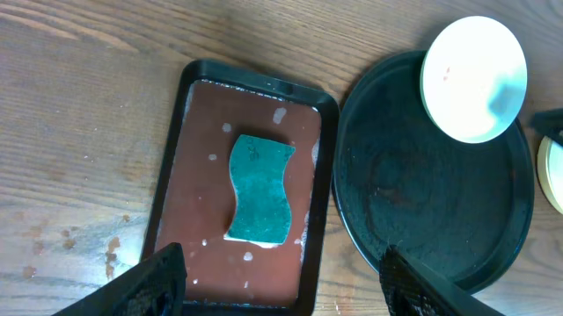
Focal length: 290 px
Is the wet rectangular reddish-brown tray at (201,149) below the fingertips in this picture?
no
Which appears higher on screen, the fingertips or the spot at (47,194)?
the spot at (47,194)
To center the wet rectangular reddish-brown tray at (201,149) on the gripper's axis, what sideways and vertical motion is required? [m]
left 0.095, then down 0.065
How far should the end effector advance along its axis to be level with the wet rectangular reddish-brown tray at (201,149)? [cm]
23.3
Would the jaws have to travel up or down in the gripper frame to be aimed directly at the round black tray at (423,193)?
down
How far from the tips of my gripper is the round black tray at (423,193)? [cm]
38.2
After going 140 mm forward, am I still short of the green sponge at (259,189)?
yes
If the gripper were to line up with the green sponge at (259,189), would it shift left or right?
left
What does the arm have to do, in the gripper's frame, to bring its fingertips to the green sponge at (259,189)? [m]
left 0.027, then down 0.100, then forward 0.203
